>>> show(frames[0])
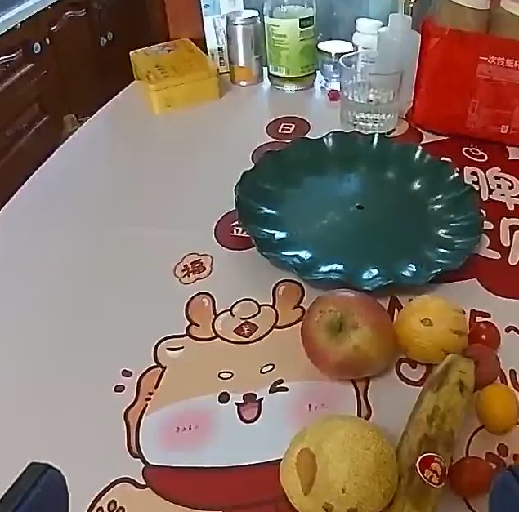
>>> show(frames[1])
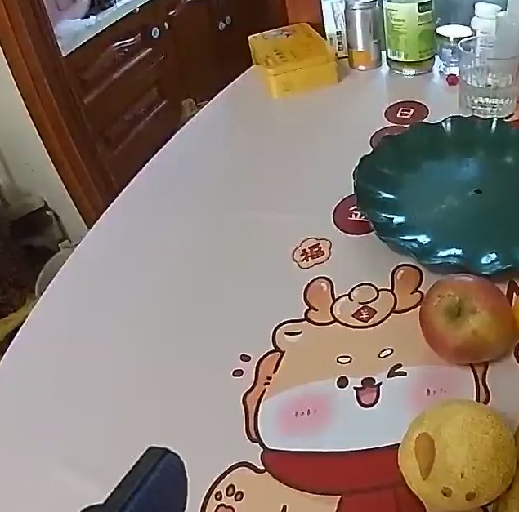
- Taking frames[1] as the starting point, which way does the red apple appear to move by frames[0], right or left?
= left
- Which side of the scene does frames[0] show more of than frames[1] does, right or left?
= right
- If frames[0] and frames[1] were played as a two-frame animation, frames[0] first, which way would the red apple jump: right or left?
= right
